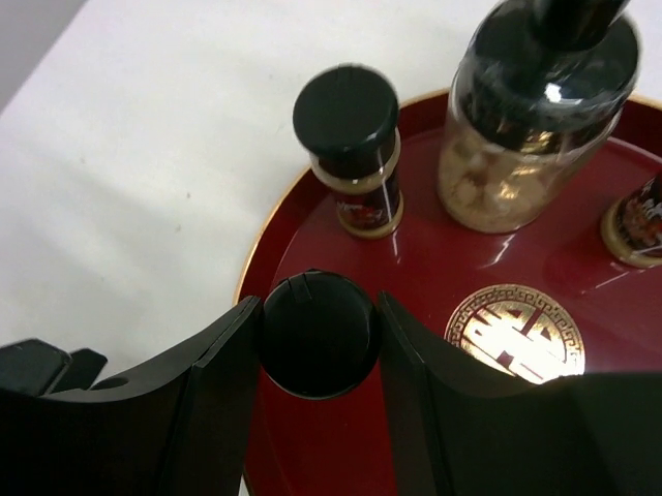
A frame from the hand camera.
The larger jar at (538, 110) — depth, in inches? Somewhere near 5.4 in.
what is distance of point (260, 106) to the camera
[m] 0.291 m.
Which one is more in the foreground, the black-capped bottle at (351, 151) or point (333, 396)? Point (333, 396), I think.
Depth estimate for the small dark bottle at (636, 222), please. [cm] Its depth is about 19.5 cm.
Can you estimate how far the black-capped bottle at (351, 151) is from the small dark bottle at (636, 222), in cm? Close to 14.9 cm.
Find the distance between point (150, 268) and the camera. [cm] I'd say 27.1 cm.
